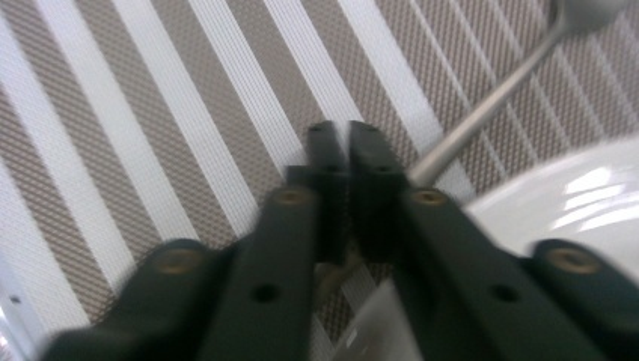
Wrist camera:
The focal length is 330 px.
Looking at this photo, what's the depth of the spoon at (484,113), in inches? about 4.4 in
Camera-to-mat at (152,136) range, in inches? about 4.3 in
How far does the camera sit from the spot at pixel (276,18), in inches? about 4.4 in
